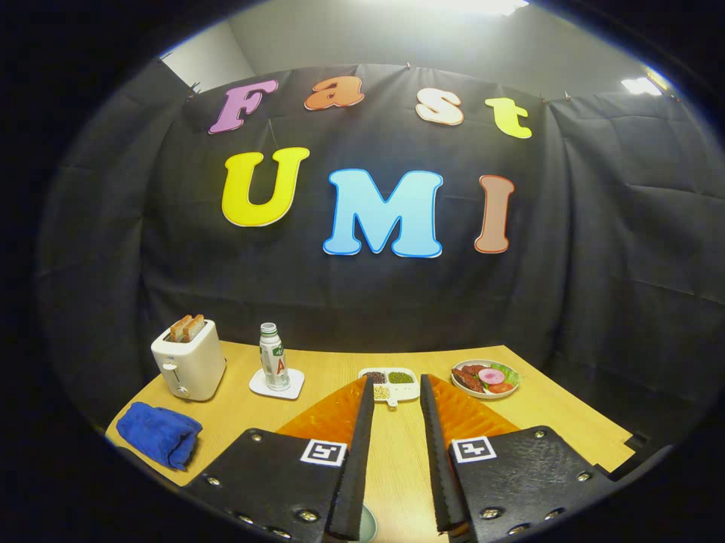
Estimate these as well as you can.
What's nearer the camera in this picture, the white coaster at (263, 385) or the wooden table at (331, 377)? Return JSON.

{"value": "white coaster"}

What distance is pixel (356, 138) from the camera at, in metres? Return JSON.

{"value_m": 0.754}

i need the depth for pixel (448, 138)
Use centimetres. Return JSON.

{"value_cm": 76.1}

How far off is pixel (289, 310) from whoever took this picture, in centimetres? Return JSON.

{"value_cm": 80.4}

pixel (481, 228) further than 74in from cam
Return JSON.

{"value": false}

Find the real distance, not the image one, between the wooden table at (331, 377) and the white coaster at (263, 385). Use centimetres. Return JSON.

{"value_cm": 19.9}

